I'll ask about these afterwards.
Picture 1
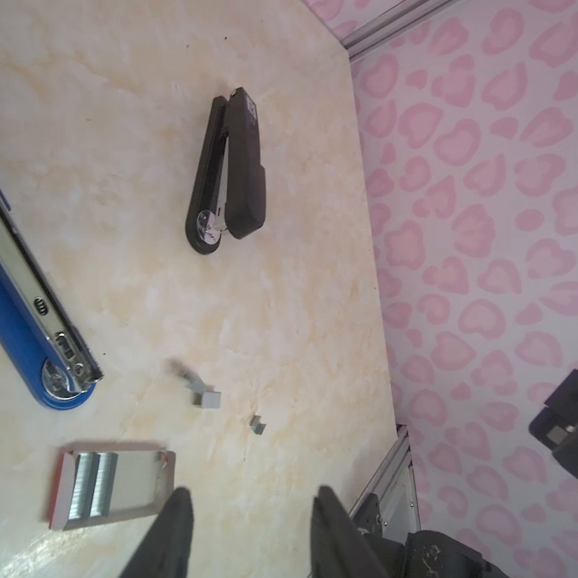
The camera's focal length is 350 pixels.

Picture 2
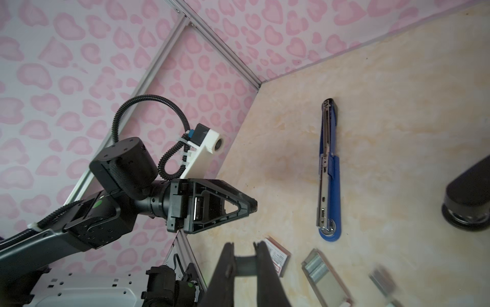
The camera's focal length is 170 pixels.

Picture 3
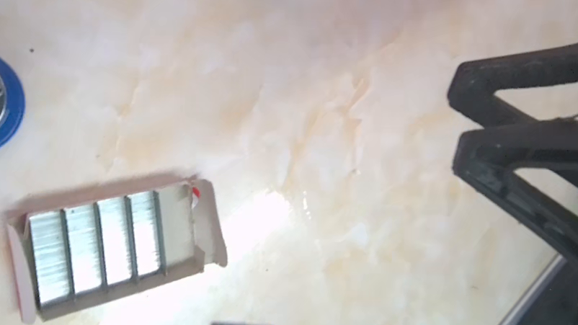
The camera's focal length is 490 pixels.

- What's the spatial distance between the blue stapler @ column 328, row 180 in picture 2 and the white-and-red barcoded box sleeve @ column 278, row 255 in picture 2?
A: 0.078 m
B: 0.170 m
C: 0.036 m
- B
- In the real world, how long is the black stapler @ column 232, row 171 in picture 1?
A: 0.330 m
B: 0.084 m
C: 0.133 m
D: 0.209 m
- C
